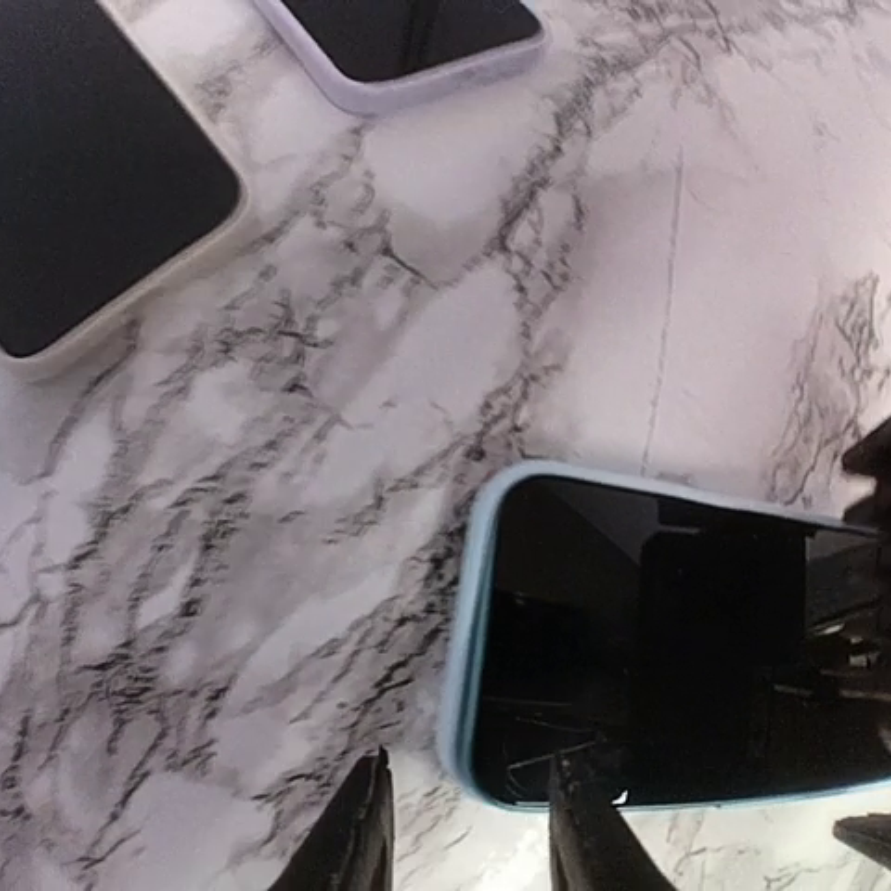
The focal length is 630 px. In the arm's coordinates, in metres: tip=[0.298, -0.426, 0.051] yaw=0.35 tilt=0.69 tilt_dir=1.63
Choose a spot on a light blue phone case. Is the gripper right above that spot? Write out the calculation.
Light blue phone case: pixel (463, 667)
Where the gripper would land: (446, 755)
Error right in the picture ≈ 0.003 m
Error up in the picture ≈ 0.018 m
Picture right, in the arm's axes = (cos(yaw), sin(yaw)) = (cos(0.35), sin(0.35)) = (0.939, 0.343)
Picture up, in the arm's axes = (-sin(yaw), cos(yaw)) = (-0.343, 0.939)
Move = error right × picture right + error up × picture up = 0.003 × (0.939, 0.343) + 0.018 × (-0.343, 0.939) = (-0.003, 0.018) m
New position = tip + move = (0.298, -0.426) + (-0.003, 0.018) = (0.295, -0.408) m
Length of the move = √((-0.003)² + 0.018²) = 0.018 m
Lined up (within 0.02 m)? 0.018 < 0.02, so yes
